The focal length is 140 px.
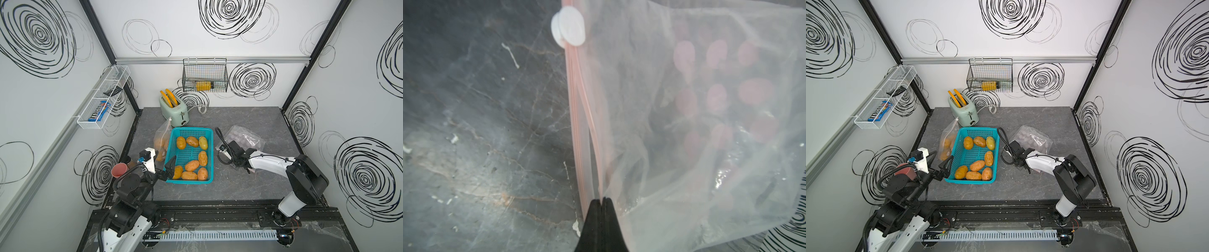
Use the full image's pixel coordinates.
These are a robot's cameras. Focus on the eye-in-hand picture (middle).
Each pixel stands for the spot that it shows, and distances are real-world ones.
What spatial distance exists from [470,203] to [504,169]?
0.027 meters

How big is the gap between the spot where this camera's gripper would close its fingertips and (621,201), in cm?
4.5

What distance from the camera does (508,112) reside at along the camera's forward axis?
9.2 cm

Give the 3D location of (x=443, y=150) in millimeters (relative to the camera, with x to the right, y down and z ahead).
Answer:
(-92, 14, 82)

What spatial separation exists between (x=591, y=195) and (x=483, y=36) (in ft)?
0.413

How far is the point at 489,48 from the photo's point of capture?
0.084 metres

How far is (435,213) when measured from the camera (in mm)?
84

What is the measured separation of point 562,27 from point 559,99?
46mm

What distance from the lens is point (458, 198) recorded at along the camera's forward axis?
8.7cm

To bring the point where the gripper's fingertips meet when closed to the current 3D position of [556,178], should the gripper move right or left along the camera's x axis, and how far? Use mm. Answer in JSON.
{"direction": "left", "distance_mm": 35}

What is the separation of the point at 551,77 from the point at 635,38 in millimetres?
70

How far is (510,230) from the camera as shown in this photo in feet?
0.332

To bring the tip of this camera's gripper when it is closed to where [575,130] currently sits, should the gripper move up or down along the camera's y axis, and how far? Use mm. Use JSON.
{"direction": "up", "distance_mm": 47}

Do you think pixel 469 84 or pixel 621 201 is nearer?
pixel 469 84

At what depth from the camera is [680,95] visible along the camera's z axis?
134mm

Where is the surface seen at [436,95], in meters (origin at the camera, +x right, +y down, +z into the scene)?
(-0.091, -0.015, 0.078)

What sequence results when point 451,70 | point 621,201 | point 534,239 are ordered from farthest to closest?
point 621,201
point 534,239
point 451,70

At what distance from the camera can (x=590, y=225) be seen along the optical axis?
7.0 centimetres

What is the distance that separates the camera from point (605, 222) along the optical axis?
0.072 metres

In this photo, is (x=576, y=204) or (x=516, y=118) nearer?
(x=516, y=118)

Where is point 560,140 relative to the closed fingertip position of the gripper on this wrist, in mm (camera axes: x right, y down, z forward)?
(-31, -40, 12)

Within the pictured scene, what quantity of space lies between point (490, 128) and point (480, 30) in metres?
0.053

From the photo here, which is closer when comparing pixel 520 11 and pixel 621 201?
pixel 520 11

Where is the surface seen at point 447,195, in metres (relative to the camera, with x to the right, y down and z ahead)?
(-0.092, 0.039, 0.085)

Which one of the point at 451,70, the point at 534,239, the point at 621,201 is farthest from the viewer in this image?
the point at 621,201

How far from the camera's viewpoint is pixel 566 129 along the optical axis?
108 mm

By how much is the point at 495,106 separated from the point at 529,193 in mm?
61
